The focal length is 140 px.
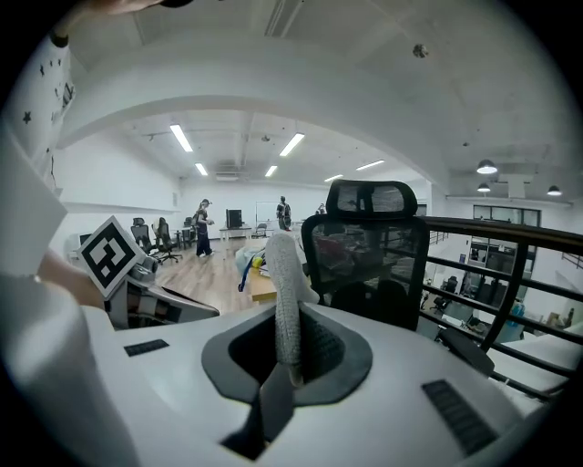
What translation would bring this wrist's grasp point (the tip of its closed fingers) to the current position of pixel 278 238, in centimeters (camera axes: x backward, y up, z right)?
(-1.4, 5.0, -0.6)

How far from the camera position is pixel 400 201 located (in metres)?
0.44

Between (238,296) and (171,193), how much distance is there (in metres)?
5.07

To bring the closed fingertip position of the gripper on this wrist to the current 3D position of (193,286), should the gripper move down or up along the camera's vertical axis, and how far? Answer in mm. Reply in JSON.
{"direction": "down", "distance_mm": 754}

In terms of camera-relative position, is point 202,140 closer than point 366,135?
No

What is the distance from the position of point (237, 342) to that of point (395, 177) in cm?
602.1

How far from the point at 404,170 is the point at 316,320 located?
6.01 meters

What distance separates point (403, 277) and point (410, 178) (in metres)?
5.52

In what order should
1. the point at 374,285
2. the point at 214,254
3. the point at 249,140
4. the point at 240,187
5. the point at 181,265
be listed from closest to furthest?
the point at 374,285, the point at 181,265, the point at 249,140, the point at 214,254, the point at 240,187

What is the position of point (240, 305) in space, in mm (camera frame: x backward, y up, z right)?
(-1483, -835, -640)

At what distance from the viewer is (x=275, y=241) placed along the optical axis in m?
0.12

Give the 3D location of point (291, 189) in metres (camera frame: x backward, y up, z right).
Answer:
(-5.303, 1.849, -0.094)

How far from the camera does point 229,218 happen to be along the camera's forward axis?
3.29 metres

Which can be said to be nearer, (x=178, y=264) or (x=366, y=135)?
(x=366, y=135)

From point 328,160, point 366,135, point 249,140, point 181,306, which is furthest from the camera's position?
point 328,160

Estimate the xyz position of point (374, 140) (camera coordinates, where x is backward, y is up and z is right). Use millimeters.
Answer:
(-1641, 1442, 1228)

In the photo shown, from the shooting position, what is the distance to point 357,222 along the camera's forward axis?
0.49 meters

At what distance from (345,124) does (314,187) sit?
162.43 inches

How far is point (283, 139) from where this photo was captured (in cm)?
317.3

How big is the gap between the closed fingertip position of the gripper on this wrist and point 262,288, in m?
0.40

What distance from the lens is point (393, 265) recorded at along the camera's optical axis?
444mm

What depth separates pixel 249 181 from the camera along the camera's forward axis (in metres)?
5.10

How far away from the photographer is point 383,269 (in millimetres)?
448

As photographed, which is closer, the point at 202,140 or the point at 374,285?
the point at 374,285

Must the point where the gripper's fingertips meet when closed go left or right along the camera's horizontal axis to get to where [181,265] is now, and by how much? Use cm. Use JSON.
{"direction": "left", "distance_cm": 259.1}

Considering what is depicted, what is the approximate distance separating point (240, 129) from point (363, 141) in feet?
8.91

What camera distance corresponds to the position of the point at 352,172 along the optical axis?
16.465 feet
